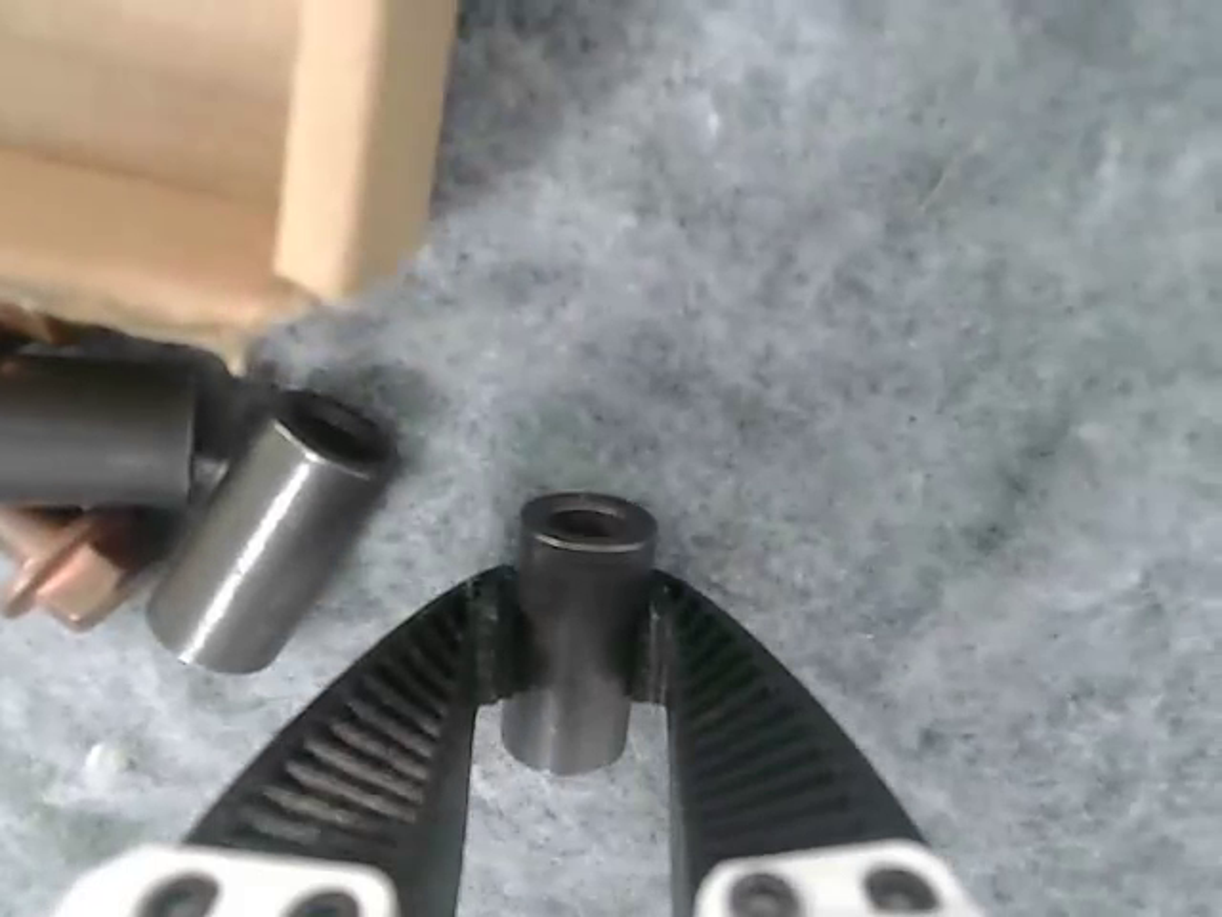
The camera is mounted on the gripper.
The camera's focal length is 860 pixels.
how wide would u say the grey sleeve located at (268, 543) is Something like 0.7 inches.
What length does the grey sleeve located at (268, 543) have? Roughly 1.5 inches.
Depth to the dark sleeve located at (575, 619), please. Maybe 4.3 inches.
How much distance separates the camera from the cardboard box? 2.5 inches from the camera.
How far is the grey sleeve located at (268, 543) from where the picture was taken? It's 4.1 inches away.
